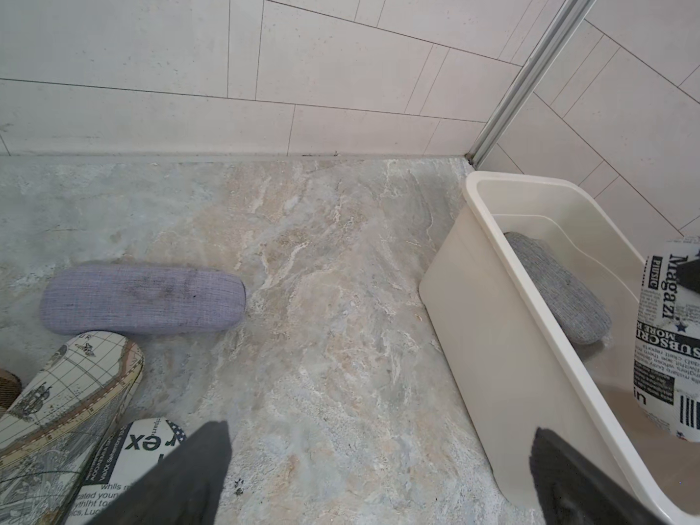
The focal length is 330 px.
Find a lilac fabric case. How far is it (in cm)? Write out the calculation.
Position in the image: (144, 305)
Edge pixels: (143, 262), (143, 334)
Size in pixels = 334 - 262 = 72 px
True size: about 6.3 cm
Distance = focal length * true size / size in pixels = 330 * 6.3 / 72 = 28.9 cm
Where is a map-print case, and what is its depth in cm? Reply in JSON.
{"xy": [54, 420], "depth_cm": 22.5}
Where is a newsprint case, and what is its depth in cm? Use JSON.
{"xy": [680, 360], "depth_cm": 27.6}
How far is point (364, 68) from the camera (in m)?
0.504
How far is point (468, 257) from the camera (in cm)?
35.6
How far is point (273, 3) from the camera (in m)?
0.390
